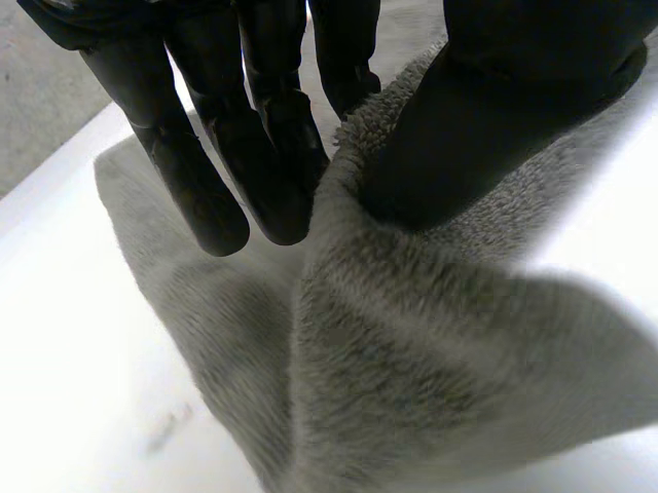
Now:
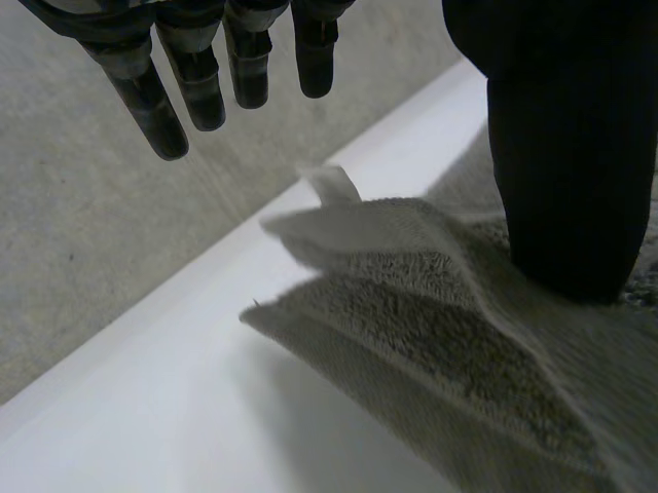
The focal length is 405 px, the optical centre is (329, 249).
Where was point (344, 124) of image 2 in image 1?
out of view
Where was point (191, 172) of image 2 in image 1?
out of view
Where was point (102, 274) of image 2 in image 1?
[43, 96]
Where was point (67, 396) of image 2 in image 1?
[57, 193]
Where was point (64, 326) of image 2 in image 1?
[18, 146]
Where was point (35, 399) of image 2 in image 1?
[18, 205]
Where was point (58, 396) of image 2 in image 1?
[46, 196]
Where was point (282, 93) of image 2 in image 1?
out of view
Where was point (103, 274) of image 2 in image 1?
[45, 96]
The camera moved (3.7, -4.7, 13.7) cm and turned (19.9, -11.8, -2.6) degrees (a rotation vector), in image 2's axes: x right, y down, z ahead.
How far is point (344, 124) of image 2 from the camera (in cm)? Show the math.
Match in image 1: out of view, so can't triangulate
Estimated depth ~ 69.4 cm
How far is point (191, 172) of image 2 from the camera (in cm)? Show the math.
Match in image 1: out of view, so can't triangulate
Estimated depth ~ 58.3 cm
